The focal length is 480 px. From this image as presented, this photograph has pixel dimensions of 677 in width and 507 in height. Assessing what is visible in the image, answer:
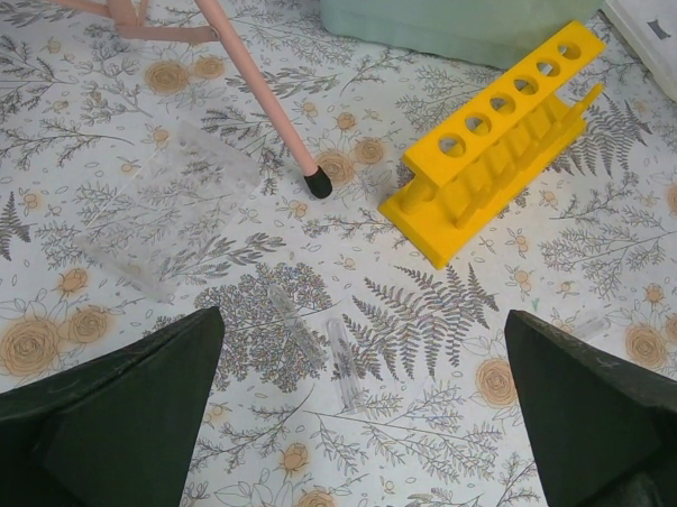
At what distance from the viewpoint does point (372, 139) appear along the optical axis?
0.46 m

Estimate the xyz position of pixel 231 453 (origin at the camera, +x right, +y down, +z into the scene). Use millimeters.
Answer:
(-77, 146, 353)

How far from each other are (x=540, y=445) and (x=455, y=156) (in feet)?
0.95

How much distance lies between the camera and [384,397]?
376mm

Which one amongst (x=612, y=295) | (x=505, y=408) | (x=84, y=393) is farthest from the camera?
(x=612, y=295)

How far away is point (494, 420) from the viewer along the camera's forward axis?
0.38 meters

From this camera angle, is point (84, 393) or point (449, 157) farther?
point (449, 157)

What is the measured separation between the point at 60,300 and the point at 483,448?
1.141 feet

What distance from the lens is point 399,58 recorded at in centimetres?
50.4

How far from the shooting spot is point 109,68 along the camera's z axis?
46.4 centimetres

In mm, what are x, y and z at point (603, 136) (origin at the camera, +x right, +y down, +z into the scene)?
(282, -125, 494)

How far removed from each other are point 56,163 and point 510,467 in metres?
0.45

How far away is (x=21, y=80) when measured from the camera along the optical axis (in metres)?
0.45

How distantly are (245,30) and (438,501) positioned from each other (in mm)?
468

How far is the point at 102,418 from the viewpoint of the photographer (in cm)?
8.6

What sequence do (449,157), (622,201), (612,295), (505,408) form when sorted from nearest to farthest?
(449,157)
(505,408)
(612,295)
(622,201)

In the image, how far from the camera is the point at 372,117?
47.3 centimetres

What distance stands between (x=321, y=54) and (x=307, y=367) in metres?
0.32

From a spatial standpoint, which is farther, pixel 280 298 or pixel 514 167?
pixel 514 167

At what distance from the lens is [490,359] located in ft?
1.30

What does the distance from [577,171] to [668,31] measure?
0.25m

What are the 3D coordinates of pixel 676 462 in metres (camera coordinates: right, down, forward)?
(0.048, 0.029, 0.064)

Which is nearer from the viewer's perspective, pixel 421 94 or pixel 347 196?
pixel 347 196
